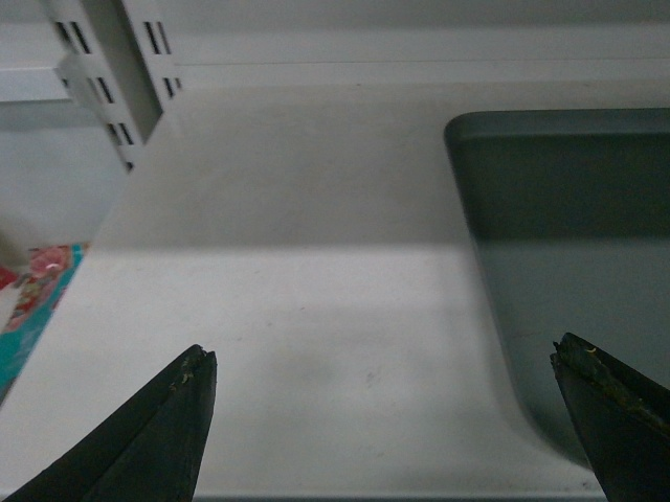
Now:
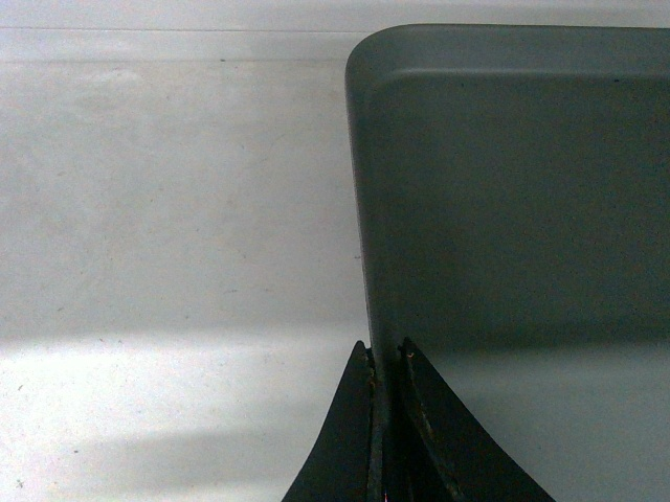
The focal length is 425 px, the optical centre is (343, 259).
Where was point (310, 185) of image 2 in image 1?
[438, 161]
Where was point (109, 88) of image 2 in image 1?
[279, 102]
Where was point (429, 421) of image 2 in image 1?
on the gripper
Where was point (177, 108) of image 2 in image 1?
[331, 114]
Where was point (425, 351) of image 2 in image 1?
on the gripper
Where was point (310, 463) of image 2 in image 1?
on the gripper
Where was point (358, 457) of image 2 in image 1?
on the gripper
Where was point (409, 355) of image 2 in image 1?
on the gripper
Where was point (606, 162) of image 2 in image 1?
out of view
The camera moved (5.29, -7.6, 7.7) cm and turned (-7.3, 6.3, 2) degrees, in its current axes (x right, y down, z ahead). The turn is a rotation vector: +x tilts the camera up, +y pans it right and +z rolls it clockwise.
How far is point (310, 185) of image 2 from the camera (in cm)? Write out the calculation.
Match in image 1: (438, 161)
Lens distortion: small
Without the rotation = (438, 161) rotated by (7.3, -6.3, -2) degrees = (388, 102)
Disparity in y = 102 - 185 = -83 px
Pixels from centre = 102 - 259 = -157 px
Depth = (focal length · move down - pixels from centre · move ahead) / disparity = (425 · (-7.6) - (-157) · 7.7) / (-83) = (-3230 - (-1208.9)) / (-83) = -2021.1 / (-83) = 24.4 cm
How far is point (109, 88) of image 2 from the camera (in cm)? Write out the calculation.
Match in image 1: (279, 102)
Lens distortion: small
Without the rotation = (279, 102) rotated by (7.3, -6.3, -2) degrees = (218, 36)
Disparity in x = 218 - 109 = 109 px
Pixels from centre = 218 - 343 = -125 px
Depth = (focal length · move right - pixels from centre · move ahead) / disparity = (425 · 5.29 - (-125) · 7.7) / 109 = (2248.25 - (-962.5)) / 109 = 3210.75 / 109 = 29.5 cm
